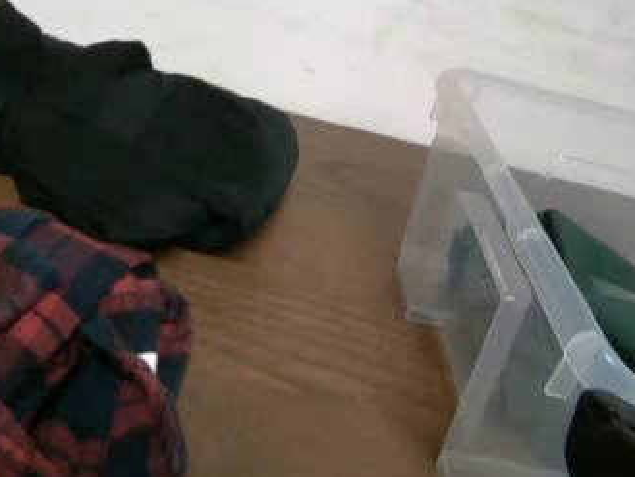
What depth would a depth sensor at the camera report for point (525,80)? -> 23.6 inches.
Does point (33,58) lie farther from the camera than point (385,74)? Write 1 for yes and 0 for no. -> 0
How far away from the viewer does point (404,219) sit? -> 19.7 inches.
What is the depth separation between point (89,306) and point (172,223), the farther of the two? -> 4.6 inches.
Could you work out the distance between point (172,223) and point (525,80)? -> 15.4 inches.
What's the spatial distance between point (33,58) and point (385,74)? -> 12.5 inches.
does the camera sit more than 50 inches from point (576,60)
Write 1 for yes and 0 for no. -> 0
